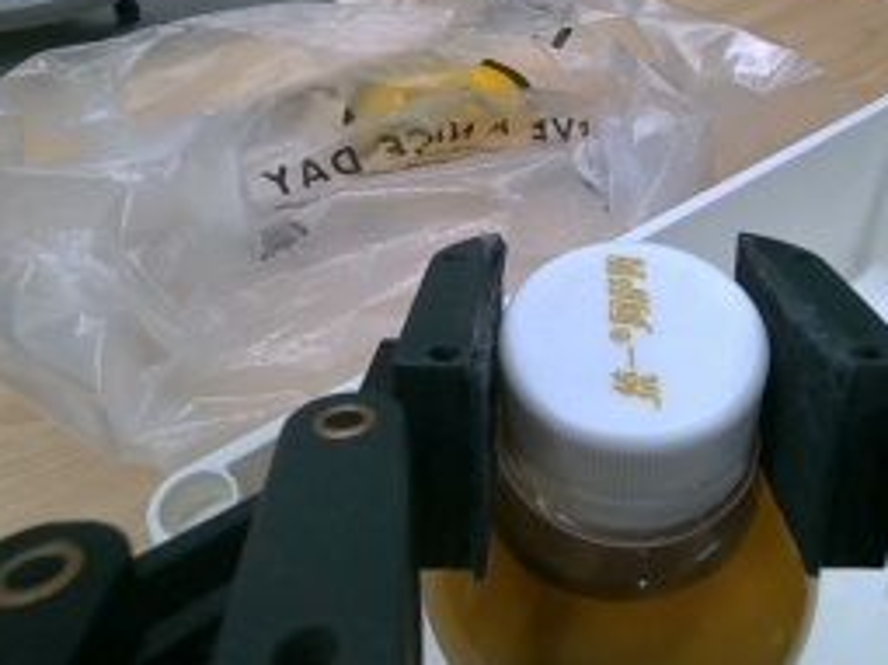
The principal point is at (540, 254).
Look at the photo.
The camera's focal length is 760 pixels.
Input: Please provide the camera-relative position of the bottle as an (x, y, z) triple in inches, using the convention x right, y down, z forward.
Output: (0.5, 1.3, 3.3)
